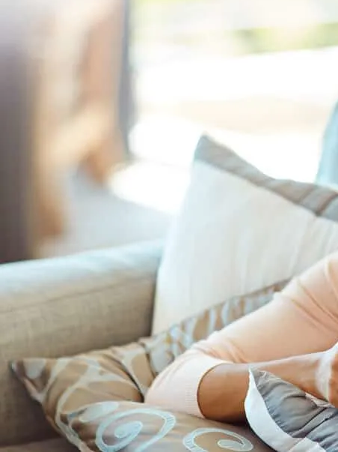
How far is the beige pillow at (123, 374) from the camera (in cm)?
196.4
